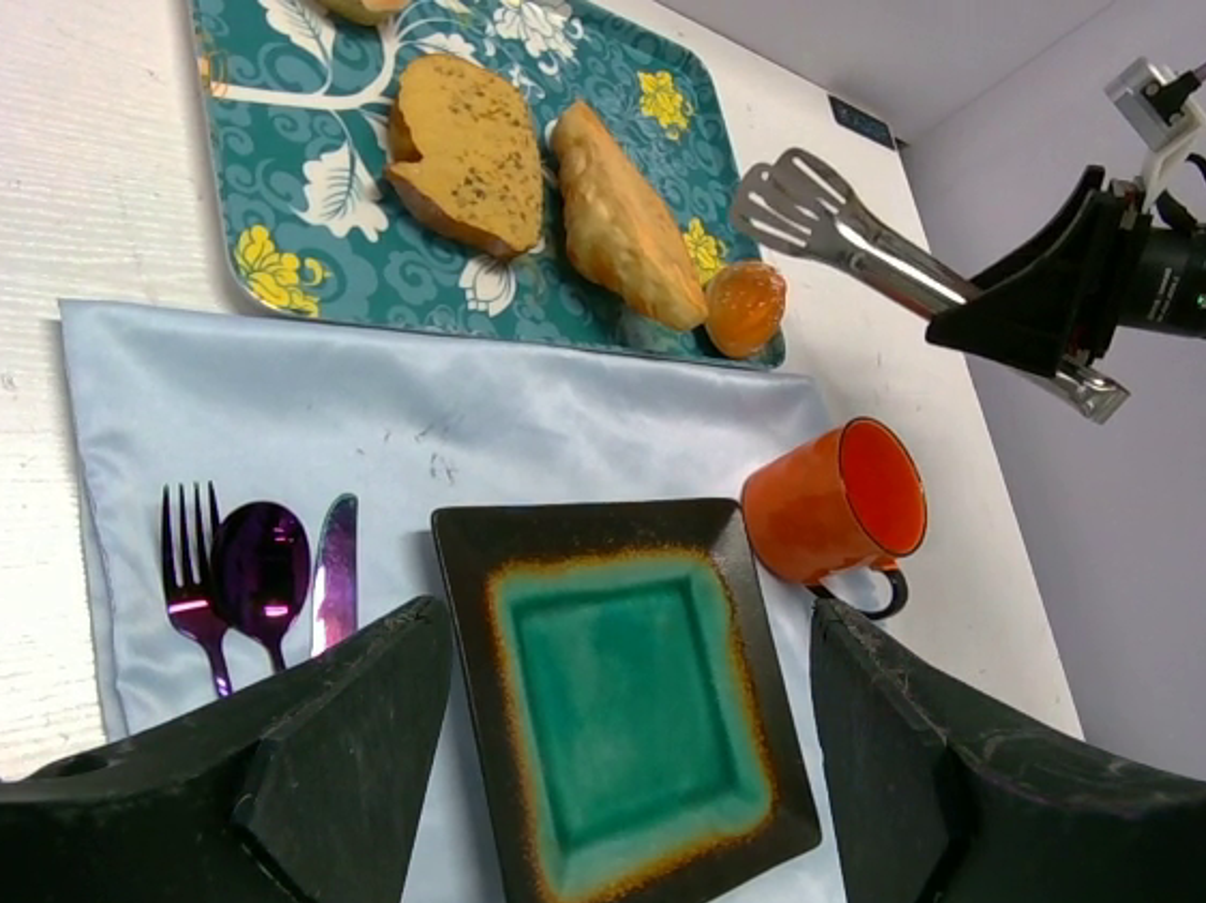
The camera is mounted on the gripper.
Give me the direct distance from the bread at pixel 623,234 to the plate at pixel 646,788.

29.6 centimeters

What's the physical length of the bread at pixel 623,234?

13.8 centimeters

